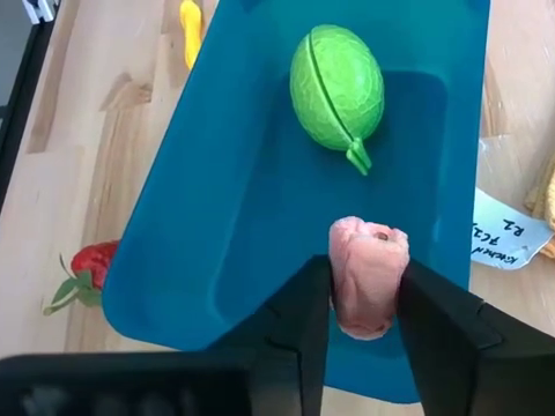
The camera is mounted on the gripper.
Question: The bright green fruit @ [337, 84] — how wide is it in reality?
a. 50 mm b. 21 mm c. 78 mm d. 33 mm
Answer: a.

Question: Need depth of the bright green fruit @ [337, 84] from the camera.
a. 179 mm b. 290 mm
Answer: a.

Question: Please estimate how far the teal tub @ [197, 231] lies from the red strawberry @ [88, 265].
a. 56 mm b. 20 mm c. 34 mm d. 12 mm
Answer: a.

